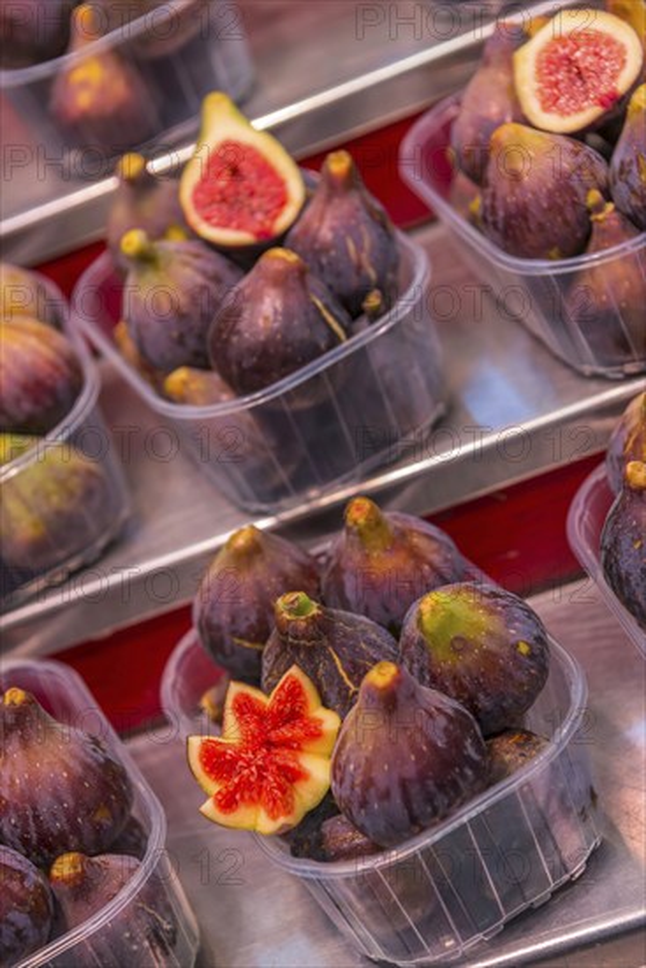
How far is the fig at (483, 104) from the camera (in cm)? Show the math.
Endpoints: (524, 31), (461, 173)
Physical size ≈ 5.8 cm
Size in the image = √((524 − 461)² + (173 − 31)²) = 155 px
Focal length ≈ 2540 px
Distance from the camera = focal length × physical size / size in the image = 2540 × 5.8 / 155 = 95.0 cm
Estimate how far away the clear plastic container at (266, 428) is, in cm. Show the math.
Endpoints: (85, 335), (437, 337)
Physical size ≈ 13.1 cm
Size in the image = √((437 − 85)² + (337 − 335)²) = 352 px
Distance from the camera = focal length × physical size / size in the image = 2540 × 13.1 / 352 = 94.5 cm
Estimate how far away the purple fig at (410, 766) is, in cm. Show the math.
Endpoints: (453, 699), (362, 834)
Physical size ≈ 5.0 cm
Size in the image = √((453 − 362)² + (834 − 699)²) = 163 px
Distance from the camera = focal length × physical size / size in the image = 2540 × 5.0 / 163 = 77.9 cm
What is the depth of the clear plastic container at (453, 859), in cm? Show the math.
Endpoints: (161, 703), (585, 703)
Physical size ≈ 13.7 cm
Size in the image = 585 − 161 = 424 px
Distance from the camera = focal length × physical size / size in the image = 2540 × 13.7 / 424 = 82.1 cm
